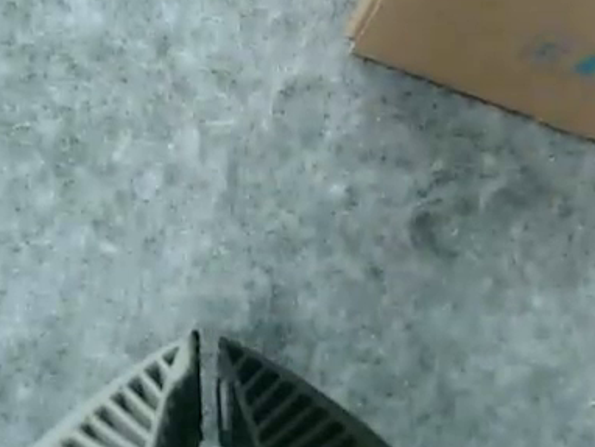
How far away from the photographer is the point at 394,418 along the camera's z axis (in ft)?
0.467

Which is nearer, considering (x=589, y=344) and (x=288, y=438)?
(x=288, y=438)

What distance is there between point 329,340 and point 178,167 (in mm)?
48

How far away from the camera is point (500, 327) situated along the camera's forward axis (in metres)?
0.151

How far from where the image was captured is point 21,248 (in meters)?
0.139

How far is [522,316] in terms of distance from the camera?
152mm

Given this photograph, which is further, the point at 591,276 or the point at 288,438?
the point at 591,276

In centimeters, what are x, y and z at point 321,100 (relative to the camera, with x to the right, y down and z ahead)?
(0.5, -2.7, 15.8)

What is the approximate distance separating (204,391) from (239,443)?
0.028 m

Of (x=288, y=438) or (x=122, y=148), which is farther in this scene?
(x=122, y=148)

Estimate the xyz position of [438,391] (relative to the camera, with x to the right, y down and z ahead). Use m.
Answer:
(0.029, 0.035, 0.145)

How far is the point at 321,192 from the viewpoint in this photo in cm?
15.2

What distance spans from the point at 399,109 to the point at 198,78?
0.045 metres

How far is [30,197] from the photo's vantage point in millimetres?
142

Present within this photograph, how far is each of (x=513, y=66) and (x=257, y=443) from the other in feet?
0.294

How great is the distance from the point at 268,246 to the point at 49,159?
0.159 ft

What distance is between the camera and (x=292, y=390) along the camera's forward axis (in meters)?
0.114

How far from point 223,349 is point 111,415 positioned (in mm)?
26

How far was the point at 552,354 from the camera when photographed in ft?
0.496

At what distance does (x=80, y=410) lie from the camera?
106 millimetres

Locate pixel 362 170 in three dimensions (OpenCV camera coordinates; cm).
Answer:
(1.4, -1.1, 15.5)
